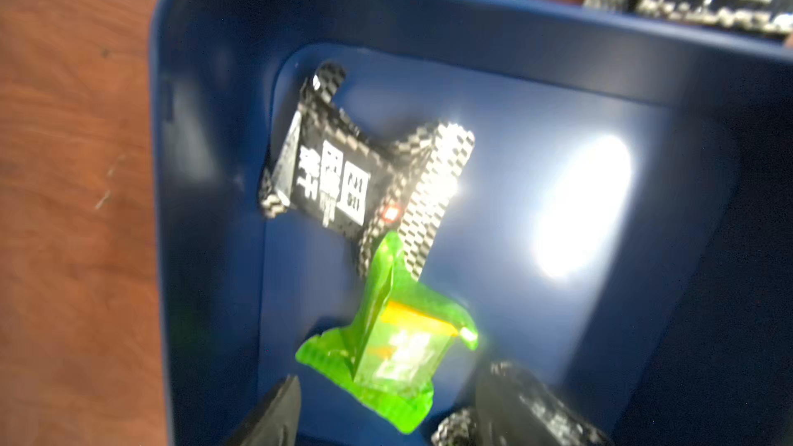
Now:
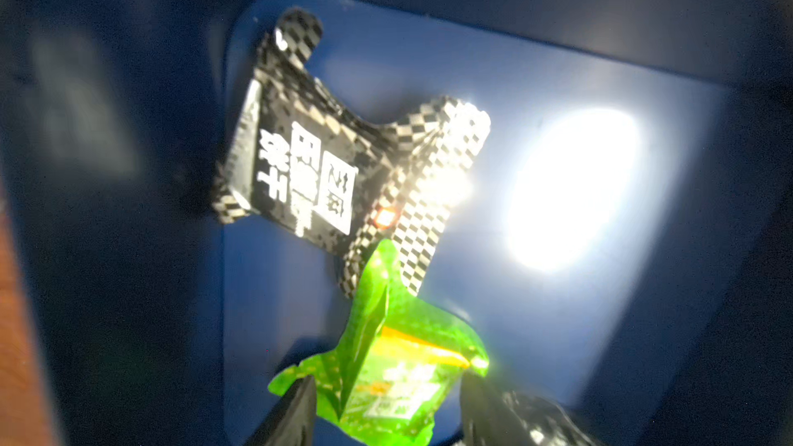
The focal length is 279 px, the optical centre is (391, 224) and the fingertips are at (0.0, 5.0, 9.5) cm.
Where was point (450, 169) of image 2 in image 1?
[444, 176]
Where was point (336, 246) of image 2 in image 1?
[353, 234]
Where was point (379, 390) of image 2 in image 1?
[385, 353]
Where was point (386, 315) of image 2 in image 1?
[391, 290]
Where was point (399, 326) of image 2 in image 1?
[402, 300]
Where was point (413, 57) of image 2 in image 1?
[416, 91]
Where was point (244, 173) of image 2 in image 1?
[287, 178]
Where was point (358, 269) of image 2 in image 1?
[370, 254]
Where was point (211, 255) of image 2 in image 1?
[255, 243]
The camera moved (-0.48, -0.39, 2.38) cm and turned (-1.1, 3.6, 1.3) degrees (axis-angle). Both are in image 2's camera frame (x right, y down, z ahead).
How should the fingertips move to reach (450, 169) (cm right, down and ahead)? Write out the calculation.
Match in image 1: (444, 176)
Lens distortion: small
Corrected for the turn = (444, 176) rotated by (1.1, -3.6, -1.3) degrees = (425, 170)
Shift in x = 425 - 450 = -25 px
Pixels from centre = 425 - 391 = 34 px
Depth = (focal length * move right - pixels from centre * move ahead) / shift = (279 * (-0.48) - 34 * 2.38) / (-25) = (-133.92 - 80.92) / (-25) = -214.84 / (-25) = 8.6 cm
Right of the camera = (x - centre x) * depth / focal length = (450 - 391) * 8.6 / 279 = 1.8 cm
Down from the camera = (y - centre y) * depth / focal length = (169 - 224) * 8.6 / 279 = -1.7 cm
From the fingertips = (right, down, depth) - fingertips = (1.8, -1.7, 8.6) - (0.0, 5.0, 9.5) = (1.8, -6.7, -0.9) cm
Between the fingers? no
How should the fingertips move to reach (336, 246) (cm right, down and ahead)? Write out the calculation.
Match in image 1: (353, 234)
Lens distortion: small
Corrected for the turn = (353, 234) rotated by (1.1, -3.6, -1.3) degrees = (335, 230)
Shift in y = 230 - 246 = -16 px
Pixels from centre = 230 - 224 = 6 px
Depth = (focal length * move down - pixels from centre * move ahead) / shift = (279 * (-0.39) - 6 * 2.38) / (-16) = (-108.81 - 14.28) / (-16) = -123.09 / (-16) = 7.7 cm
Right of the camera = (x - centre x) * depth / focal length = (336 - 391) * 7.7 / 279 = -1.5 cm
Down from the camera = (y - centre y) * depth / focal length = (246 - 224) * 7.7 / 279 = 0.6 cm
From the fingertips = (right, down, depth) - fingertips = (-1.5, 0.6, 7.7) - (0.0, 5.0, 9.5) = (-1.5, -4.4, -1.8) cm
Between the fingers? no
